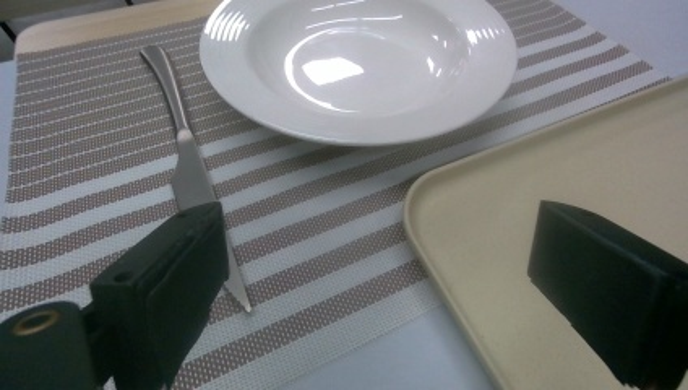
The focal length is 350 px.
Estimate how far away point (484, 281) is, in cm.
17.6
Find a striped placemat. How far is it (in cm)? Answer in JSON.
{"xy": [325, 212], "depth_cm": 19.7}
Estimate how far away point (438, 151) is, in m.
0.224
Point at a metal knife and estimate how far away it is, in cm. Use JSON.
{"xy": [190, 166], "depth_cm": 21.2}
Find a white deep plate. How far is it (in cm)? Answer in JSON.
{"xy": [357, 56], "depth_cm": 26.9}
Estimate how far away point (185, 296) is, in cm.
7.1
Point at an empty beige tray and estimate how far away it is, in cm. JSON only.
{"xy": [568, 163], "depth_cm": 21.8}
